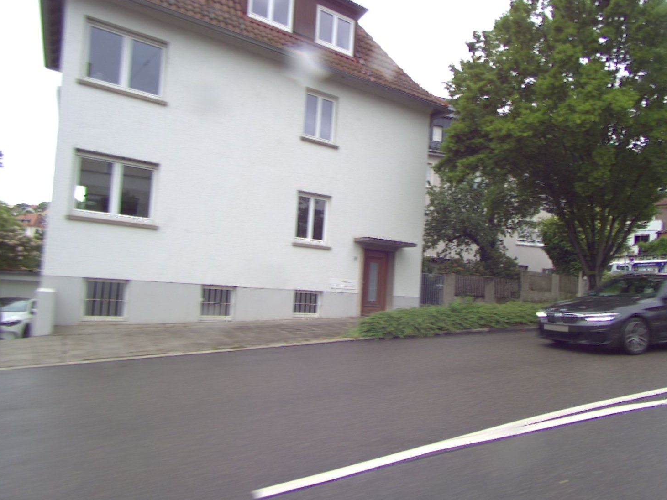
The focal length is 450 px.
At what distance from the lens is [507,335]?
9933 millimetres

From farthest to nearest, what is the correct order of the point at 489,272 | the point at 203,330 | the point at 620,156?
the point at 489,272, the point at 620,156, the point at 203,330

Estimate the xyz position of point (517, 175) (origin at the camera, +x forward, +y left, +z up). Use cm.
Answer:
(1784, -733, 284)

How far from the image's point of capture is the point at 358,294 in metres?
14.3

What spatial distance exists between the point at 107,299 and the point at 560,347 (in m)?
10.1

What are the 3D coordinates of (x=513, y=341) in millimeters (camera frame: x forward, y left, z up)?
(9134, -3708, -1818)

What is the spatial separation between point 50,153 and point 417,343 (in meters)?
8.91

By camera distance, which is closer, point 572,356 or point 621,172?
point 572,356

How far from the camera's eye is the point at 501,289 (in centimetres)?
1890

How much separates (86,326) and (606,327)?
10.7 metres

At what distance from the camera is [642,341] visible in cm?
815

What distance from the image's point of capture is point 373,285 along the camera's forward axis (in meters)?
15.0

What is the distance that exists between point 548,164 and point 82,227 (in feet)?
42.8

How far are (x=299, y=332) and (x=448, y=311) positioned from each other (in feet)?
12.9

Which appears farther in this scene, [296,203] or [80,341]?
[296,203]

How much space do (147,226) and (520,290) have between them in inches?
614

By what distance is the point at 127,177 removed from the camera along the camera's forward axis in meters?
15.0

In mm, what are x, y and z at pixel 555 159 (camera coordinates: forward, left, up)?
(13680, -6770, 2649)

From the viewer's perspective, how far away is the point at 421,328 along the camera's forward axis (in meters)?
10.9

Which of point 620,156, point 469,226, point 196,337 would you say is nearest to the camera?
point 196,337

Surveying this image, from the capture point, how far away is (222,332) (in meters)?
9.87

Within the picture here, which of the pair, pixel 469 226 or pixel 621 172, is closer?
pixel 621 172

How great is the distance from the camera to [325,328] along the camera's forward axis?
1125 centimetres
